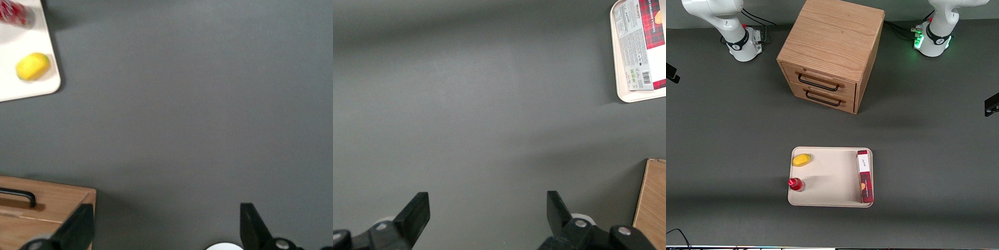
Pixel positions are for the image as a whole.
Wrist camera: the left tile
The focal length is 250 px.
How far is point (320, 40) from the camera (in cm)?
60.0
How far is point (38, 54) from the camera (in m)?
0.564
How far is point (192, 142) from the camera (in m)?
0.645
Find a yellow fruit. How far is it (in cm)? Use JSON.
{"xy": [32, 66], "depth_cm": 55.8}
